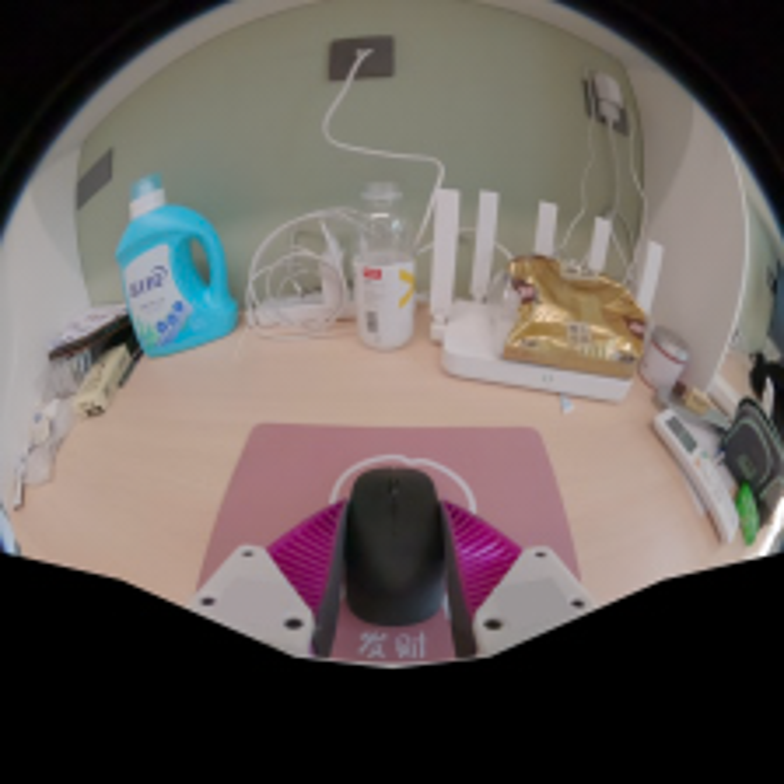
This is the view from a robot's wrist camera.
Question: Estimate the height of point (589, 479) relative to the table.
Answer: 0 millimeters

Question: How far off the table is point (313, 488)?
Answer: 0 millimeters

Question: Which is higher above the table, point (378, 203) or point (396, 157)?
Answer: point (396, 157)

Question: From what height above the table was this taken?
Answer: 195 millimeters

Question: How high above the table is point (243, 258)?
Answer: 90 millimeters

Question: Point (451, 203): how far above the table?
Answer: 168 millimeters

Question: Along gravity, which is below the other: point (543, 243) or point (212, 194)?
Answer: point (543, 243)

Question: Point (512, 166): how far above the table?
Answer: 226 millimeters

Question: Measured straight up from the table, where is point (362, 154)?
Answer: 229 millimeters

